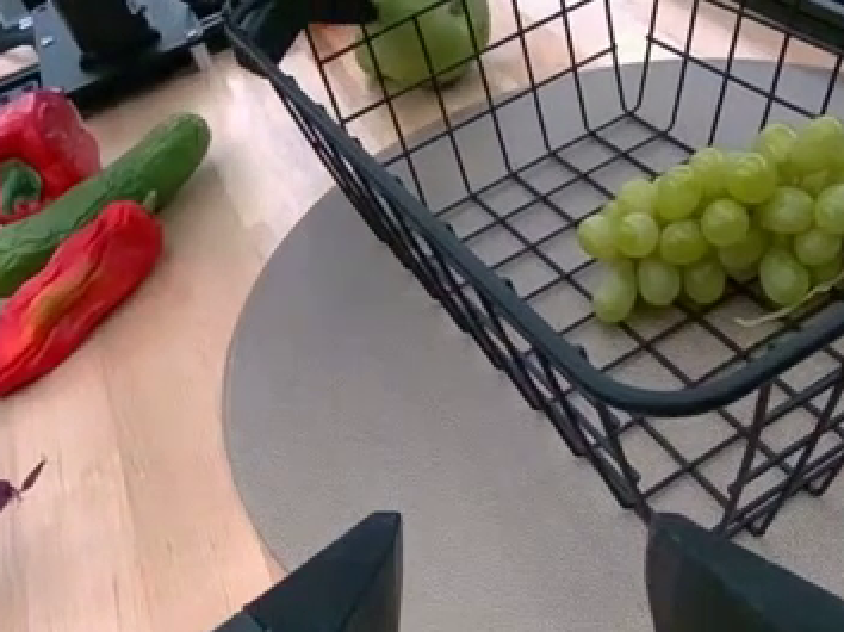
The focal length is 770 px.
Suppose the planner flips the frame vertically. Which side, left or right, holds the cucumber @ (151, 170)? Answer: left
Counting items across the picture from one side, which side, left or right, should you count from for the long red pepper @ (96, 268) to be counted before the green pear? Answer: left
Suppose the long red pepper @ (96, 268) gets bumped leftward in the photo. Does that move it toward the centre? Answer: no
If the arm adds an item to the right end of the row formed by the green pear and the cucumber, which one does it go next to, the cucumber or the green pear? Answer: the green pear
Which is safer from a crop that removes the bottom part of the photo, the green pear or the cucumber? Answer: the green pear
